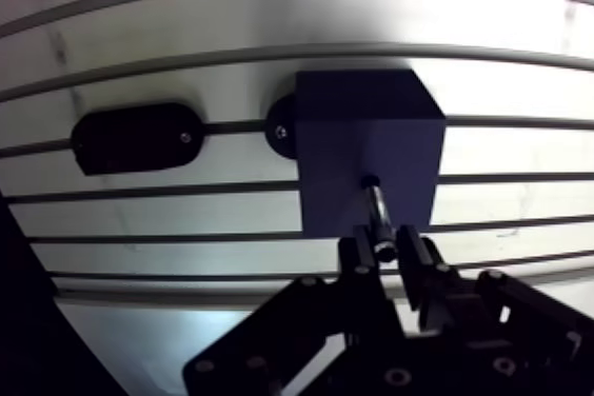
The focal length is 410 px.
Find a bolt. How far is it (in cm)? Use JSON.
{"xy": [203, 365], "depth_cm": 9.2}
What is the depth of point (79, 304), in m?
0.37
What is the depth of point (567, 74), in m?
0.24
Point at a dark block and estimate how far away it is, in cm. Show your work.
Position in the image: (370, 118)
Endpoints: (298, 154), (440, 151)
Span in the image = sqrt((440 - 298)^2 + (154 - 151)^2) = 142 px
Physical span: about 7.2 cm
Depth = focal length * physical span / span in the image = 410 * 7.2 / 142 = 20.8 cm
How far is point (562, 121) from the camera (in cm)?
26.6
